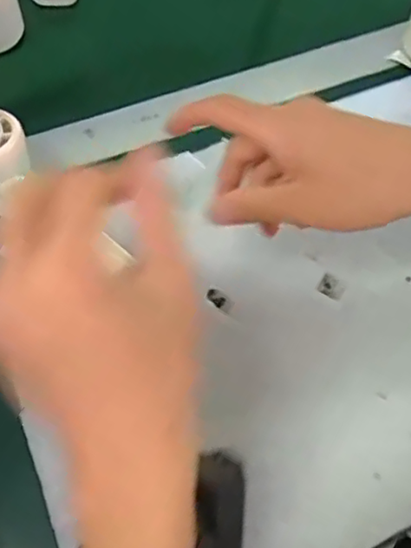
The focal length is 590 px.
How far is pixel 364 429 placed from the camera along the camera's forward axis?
345mm

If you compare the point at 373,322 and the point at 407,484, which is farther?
the point at 373,322

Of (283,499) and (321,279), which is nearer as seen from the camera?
(283,499)

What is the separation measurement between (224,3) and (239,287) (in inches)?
17.22

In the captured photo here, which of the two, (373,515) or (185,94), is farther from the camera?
(185,94)

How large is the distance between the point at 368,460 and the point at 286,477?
46mm

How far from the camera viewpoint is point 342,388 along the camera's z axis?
35.7 centimetres

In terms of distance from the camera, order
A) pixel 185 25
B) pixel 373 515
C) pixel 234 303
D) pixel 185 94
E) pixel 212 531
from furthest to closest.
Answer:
pixel 185 25 → pixel 185 94 → pixel 234 303 → pixel 373 515 → pixel 212 531

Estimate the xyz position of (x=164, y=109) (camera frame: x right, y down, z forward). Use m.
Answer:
(-0.033, -0.127, 0.458)

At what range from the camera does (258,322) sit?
1.235 ft

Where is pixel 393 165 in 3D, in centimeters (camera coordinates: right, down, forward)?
(9.4, -5.5, 31.1)

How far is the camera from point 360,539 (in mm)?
325

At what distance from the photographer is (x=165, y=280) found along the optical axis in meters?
0.22

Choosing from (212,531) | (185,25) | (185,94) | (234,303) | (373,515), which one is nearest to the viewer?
(212,531)

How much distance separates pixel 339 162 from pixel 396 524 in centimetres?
19.6

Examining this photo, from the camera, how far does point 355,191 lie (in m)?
0.31

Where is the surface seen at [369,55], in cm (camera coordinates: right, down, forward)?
(13.3, -17.8, 50.3)

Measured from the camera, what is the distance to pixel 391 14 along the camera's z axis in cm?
65.7

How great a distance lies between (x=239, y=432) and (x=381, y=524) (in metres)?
0.09

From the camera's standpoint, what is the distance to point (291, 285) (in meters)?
0.40

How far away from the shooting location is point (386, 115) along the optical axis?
0.48m

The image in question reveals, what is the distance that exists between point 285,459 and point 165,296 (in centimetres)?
16.5

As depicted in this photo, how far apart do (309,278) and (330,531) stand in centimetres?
15.5
